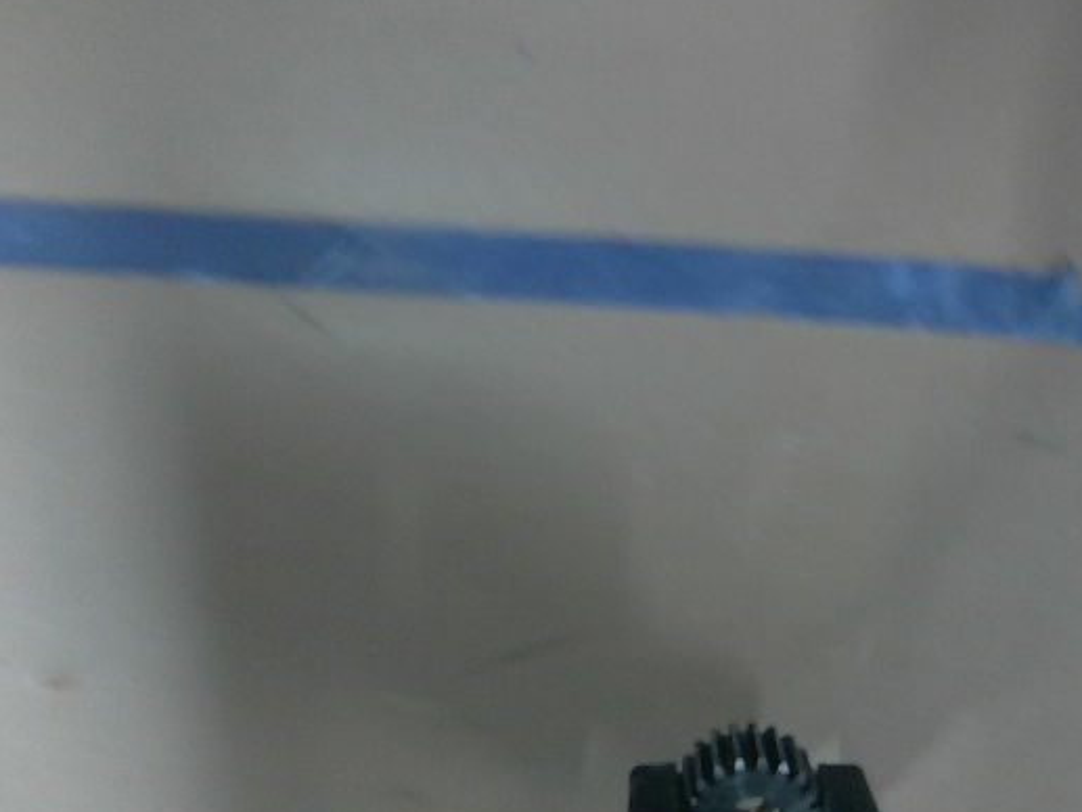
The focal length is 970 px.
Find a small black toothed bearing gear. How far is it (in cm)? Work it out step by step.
Pixel: (752, 792)
Edge pixels: (687, 807), (816, 798)
Size in pixels = sqrt((816 - 687)^2 + (807 - 798)^2) = 129 px
Actual size: about 1.9 cm
Depth = focal length * actual size / size in pixels = 970 * 1.9 / 129 = 14.3 cm
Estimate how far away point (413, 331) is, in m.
0.149
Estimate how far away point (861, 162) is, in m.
0.141
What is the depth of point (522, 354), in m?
0.150
